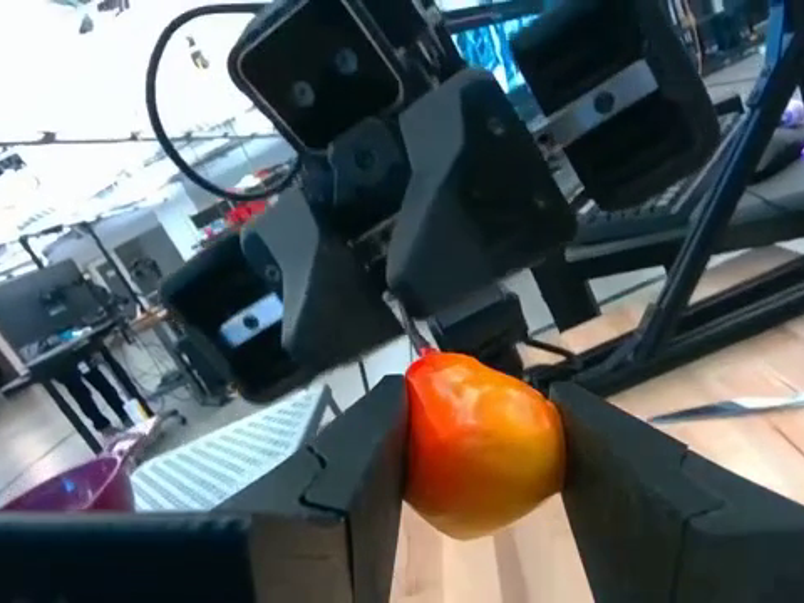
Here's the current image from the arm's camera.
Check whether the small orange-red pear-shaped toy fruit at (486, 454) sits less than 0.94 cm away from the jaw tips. No.
